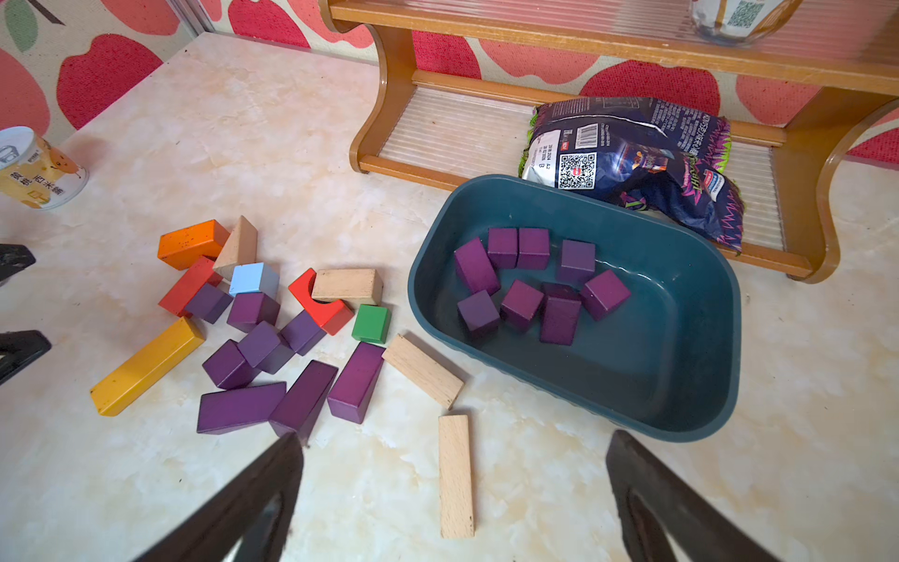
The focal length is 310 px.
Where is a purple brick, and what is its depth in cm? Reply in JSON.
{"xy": [235, 408], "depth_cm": 27.3}
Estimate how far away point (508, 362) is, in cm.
28.7
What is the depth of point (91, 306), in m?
0.346
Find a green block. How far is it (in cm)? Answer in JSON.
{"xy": [372, 317], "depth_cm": 30.5}
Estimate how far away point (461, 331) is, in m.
0.304
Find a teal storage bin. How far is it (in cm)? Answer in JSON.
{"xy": [647, 367], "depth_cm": 27.9}
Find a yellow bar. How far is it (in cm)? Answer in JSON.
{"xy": [117, 391], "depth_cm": 28.7}
